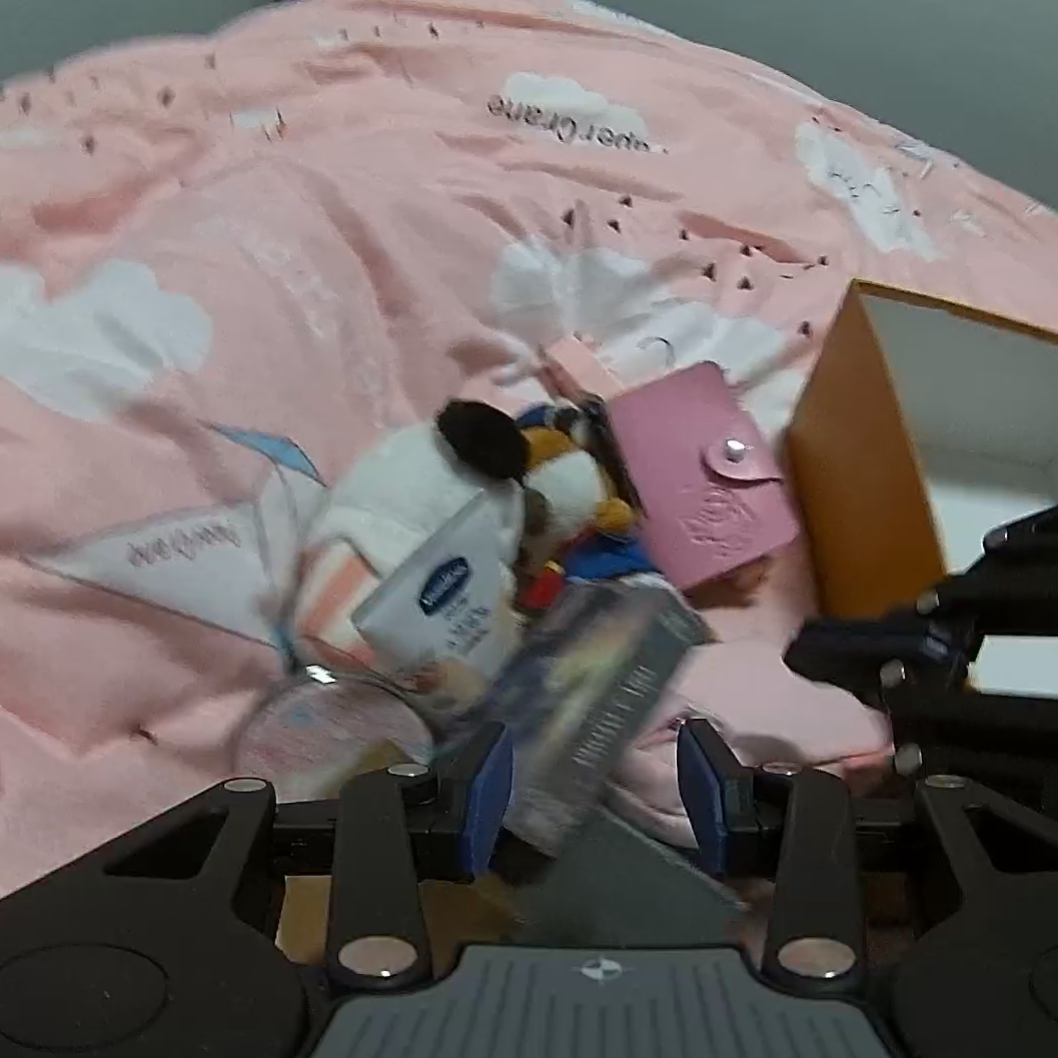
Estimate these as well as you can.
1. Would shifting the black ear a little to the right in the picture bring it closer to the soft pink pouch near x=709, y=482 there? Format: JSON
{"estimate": "yes"}
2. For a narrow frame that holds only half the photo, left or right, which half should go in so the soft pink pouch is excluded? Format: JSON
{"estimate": "left"}
